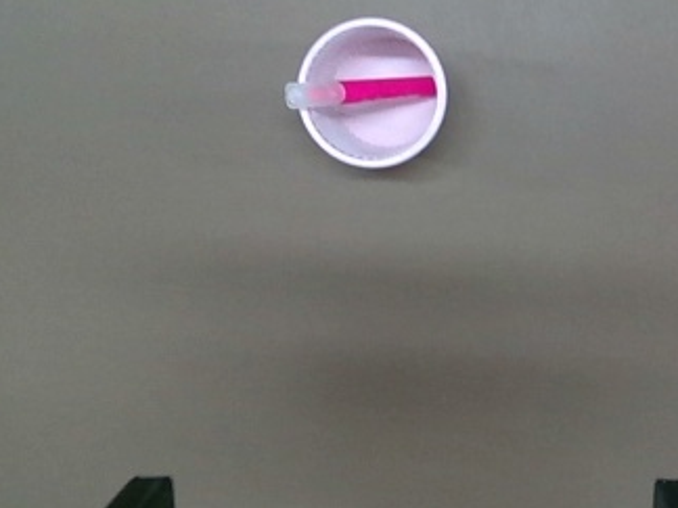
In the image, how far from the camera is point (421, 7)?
565 mm

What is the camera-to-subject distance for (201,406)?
0.65 metres

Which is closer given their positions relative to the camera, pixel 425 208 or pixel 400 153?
pixel 400 153

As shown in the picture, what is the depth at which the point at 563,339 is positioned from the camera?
0.60m

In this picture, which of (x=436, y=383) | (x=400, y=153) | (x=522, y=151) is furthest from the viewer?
(x=436, y=383)

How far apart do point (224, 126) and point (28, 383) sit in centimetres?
25.3

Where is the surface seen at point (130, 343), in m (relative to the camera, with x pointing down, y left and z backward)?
(0.067, 0.154, -0.652)

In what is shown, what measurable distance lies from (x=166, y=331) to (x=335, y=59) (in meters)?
0.25

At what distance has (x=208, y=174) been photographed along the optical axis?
0.61 m

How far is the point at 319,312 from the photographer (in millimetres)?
623

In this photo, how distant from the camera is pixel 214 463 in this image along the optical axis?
66.2 cm

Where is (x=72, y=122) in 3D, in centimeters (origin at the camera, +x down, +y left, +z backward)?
(-9.8, 19.2, -62.4)

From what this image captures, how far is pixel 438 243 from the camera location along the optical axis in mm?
598

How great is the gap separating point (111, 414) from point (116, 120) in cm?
22.6

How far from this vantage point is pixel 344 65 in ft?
1.89

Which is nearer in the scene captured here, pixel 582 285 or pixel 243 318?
pixel 582 285

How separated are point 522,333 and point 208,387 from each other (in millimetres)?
242

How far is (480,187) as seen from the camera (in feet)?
1.92

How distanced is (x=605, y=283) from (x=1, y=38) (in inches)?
18.74

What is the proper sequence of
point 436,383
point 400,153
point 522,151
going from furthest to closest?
point 436,383
point 522,151
point 400,153

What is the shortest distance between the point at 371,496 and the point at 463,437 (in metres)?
0.09

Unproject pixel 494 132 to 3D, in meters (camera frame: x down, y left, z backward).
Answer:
(-0.088, -0.113, -0.575)
